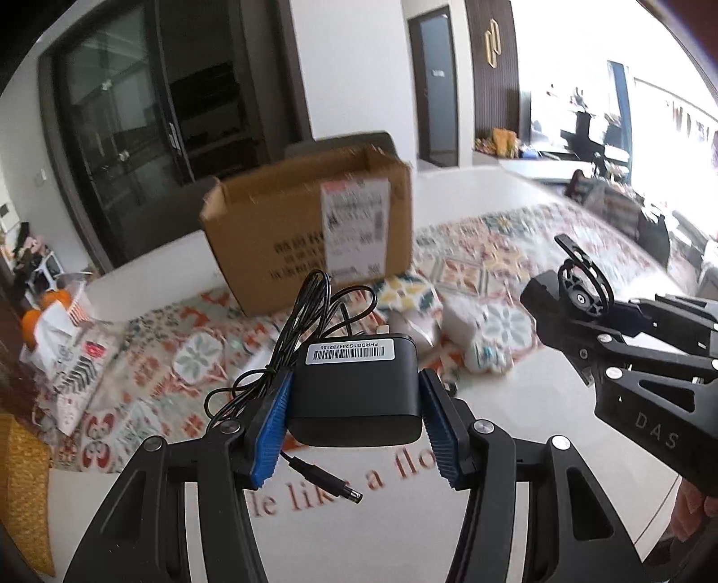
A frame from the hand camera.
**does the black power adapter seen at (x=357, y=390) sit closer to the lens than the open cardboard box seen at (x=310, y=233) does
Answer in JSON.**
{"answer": true}

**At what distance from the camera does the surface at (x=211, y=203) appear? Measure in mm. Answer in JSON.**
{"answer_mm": 288}

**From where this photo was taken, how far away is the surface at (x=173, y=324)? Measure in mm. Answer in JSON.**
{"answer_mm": 362}

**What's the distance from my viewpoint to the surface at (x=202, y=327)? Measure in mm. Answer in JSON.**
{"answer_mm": 350}

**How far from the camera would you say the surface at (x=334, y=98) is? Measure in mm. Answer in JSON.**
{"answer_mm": 1143}

